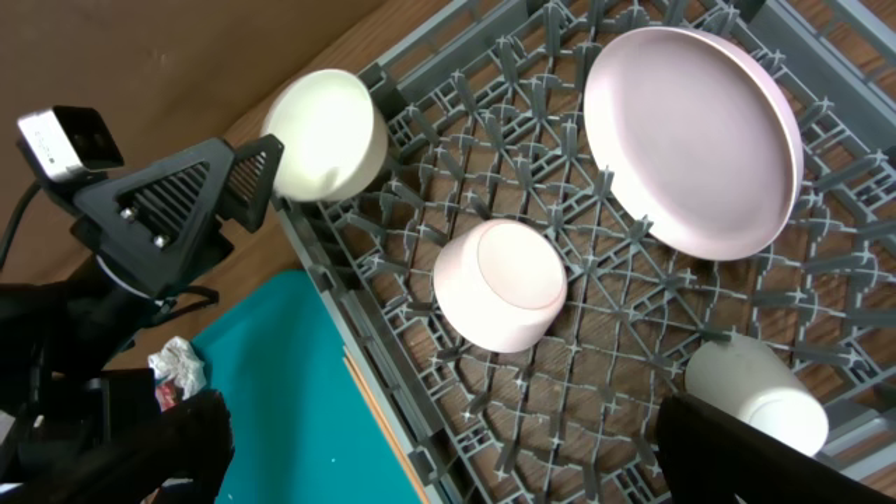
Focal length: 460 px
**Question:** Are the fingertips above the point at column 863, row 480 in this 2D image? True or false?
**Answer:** True.

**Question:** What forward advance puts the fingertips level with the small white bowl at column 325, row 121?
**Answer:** About 34.4 cm.

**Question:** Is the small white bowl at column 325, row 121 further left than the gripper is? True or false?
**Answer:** True.

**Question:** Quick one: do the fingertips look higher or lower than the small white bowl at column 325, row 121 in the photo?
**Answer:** Lower.

